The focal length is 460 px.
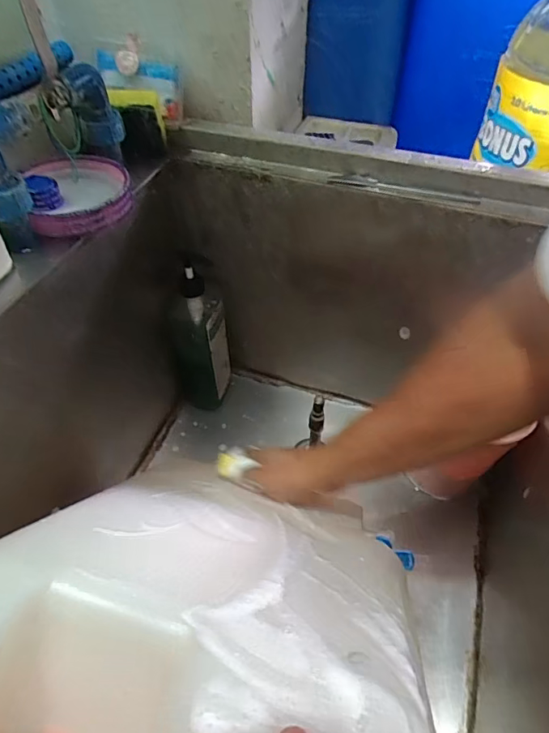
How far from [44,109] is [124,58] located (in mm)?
191

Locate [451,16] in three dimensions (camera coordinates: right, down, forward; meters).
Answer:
(0.289, -0.570, 0.757)

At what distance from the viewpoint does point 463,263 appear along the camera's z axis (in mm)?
552

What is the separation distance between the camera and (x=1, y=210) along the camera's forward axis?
1.363 feet

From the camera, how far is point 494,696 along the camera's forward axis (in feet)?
1.77

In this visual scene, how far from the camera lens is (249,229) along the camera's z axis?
25.39 inches

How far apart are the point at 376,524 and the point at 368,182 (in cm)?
48.0

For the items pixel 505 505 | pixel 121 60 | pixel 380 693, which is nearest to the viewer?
pixel 380 693

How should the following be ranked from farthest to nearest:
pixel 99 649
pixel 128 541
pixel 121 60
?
pixel 121 60 > pixel 128 541 > pixel 99 649

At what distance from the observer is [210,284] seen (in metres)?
0.74

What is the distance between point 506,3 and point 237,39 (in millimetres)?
498

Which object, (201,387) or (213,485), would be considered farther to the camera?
(201,387)

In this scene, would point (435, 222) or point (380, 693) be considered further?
point (435, 222)

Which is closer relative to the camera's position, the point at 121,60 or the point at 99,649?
the point at 99,649

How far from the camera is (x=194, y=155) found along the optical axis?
59.8 centimetres

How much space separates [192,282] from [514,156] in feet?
1.65

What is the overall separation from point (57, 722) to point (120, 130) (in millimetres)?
550

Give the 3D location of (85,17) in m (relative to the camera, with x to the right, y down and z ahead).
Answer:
(-0.249, -0.460, 0.612)

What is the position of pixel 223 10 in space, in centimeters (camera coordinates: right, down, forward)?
(-5.8, -40.3, 52.5)

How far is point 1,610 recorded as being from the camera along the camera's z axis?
27.4cm

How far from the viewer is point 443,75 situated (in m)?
0.81

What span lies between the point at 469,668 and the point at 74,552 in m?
0.51

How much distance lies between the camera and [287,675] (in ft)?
0.82
